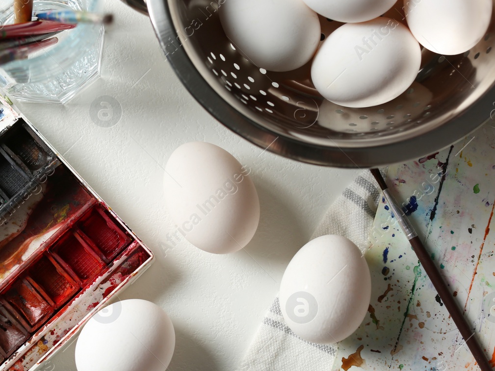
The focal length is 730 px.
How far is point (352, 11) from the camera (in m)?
0.315
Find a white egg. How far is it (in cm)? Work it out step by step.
Pixel: (325, 289)
Endpoints: (313, 342), (339, 235)
Apparent span = sqrt((339 - 313)**2 + (342 - 235)**2) = 110 px
Actual span ~ 5.5 cm
Depth = focal length * actual span / apparent span = 730 * 5.5 / 110 = 36.5 cm
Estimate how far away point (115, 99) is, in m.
0.410
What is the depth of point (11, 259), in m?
0.391
